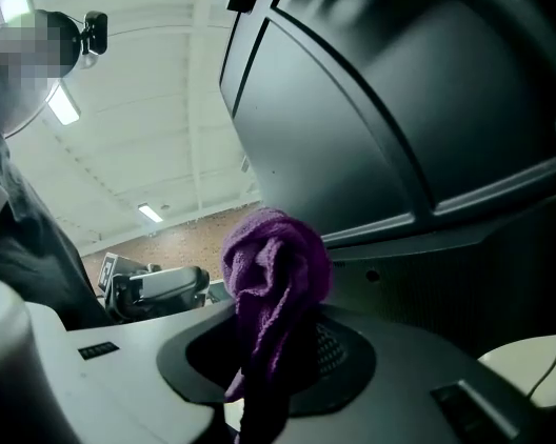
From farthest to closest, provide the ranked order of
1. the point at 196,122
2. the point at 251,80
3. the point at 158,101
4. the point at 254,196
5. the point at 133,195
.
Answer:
the point at 254,196 → the point at 133,195 → the point at 196,122 → the point at 158,101 → the point at 251,80

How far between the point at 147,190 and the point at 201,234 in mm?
1743

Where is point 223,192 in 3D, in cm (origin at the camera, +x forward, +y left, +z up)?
(379.1, 134.8, 74.8)

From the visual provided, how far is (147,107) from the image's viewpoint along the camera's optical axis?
45.41 inches

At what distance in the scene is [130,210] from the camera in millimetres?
2608

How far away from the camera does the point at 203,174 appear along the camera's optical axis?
9.137 ft

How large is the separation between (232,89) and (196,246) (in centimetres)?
405.2

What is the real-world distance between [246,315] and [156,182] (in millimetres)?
3168

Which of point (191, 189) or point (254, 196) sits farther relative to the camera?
point (254, 196)

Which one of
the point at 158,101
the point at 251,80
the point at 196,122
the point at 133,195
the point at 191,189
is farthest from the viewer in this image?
the point at 191,189

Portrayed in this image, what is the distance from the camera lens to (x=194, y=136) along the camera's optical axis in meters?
1.878

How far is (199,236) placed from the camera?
3.794 metres

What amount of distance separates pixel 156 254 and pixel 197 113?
331.9 centimetres

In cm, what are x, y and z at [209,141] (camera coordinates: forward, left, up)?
(211.1, 102.8, 121.1)

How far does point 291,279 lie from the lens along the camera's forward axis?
3.12 inches

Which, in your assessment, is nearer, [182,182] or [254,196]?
[182,182]

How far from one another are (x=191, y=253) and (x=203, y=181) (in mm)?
1840

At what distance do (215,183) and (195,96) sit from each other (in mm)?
2073

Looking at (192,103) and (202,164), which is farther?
(202,164)

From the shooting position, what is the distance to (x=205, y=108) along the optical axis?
61.42 inches

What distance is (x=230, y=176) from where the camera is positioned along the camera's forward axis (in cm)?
327.5

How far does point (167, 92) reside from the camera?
1125mm

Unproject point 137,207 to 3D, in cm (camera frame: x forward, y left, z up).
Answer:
(268.2, 297.0, 29.2)
